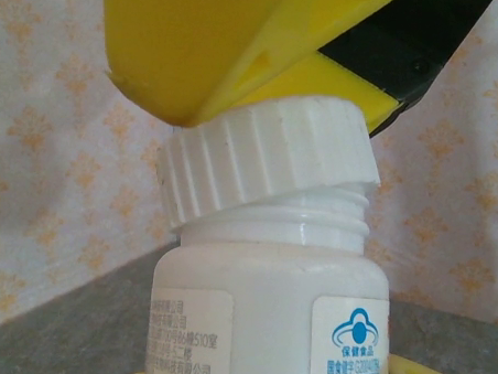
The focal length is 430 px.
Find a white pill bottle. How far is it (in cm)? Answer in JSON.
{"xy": [263, 333], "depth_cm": 6.6}
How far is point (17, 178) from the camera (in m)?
0.51
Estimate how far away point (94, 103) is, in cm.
59.3
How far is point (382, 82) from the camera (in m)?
0.13
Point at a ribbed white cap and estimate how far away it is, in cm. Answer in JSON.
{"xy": [269, 164], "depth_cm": 7.1}
